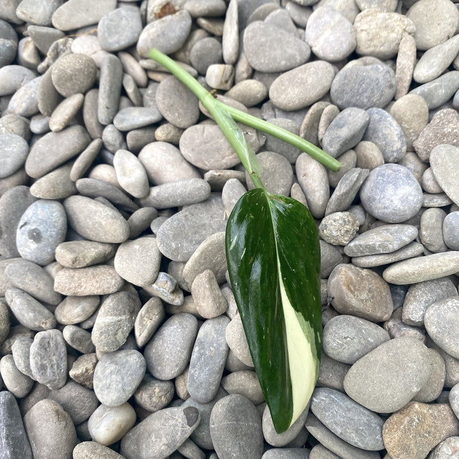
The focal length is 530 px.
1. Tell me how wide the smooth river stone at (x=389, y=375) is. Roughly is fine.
3 cm
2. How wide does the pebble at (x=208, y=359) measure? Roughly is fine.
2 cm
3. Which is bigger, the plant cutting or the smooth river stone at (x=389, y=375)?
the plant cutting
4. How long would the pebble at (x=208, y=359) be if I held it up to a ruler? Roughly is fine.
5 cm
